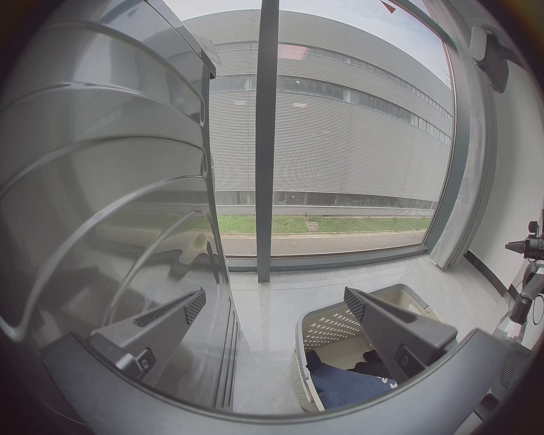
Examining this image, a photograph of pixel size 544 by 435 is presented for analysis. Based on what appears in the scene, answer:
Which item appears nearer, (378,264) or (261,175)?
(261,175)

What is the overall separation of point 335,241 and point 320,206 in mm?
284

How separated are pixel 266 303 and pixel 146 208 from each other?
0.70m

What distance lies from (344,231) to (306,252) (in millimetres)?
270

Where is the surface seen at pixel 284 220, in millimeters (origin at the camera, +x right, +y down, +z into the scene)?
(66, 19, 799)

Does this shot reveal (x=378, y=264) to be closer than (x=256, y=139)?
No

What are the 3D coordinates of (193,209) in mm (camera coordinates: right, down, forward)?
(-113, -11, 199)

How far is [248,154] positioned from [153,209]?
545mm

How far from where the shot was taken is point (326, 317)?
31.6 centimetres

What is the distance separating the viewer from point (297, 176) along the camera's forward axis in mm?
695

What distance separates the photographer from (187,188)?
181mm

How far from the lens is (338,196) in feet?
2.47

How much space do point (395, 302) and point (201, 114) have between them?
2.238ft

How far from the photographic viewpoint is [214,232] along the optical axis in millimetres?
286

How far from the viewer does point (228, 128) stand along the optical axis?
0.55m

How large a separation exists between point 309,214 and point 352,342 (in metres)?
0.65

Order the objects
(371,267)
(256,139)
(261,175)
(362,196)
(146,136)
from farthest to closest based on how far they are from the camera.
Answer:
(371,267), (362,196), (261,175), (256,139), (146,136)

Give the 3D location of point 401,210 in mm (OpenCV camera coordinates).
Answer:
(908, -49, 822)

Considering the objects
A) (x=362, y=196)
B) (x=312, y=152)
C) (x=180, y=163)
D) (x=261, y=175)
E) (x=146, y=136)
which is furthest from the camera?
(x=362, y=196)

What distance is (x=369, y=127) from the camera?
593 mm

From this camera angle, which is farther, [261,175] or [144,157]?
[261,175]

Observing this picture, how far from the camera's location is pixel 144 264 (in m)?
0.10

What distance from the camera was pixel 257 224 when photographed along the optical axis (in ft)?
2.02
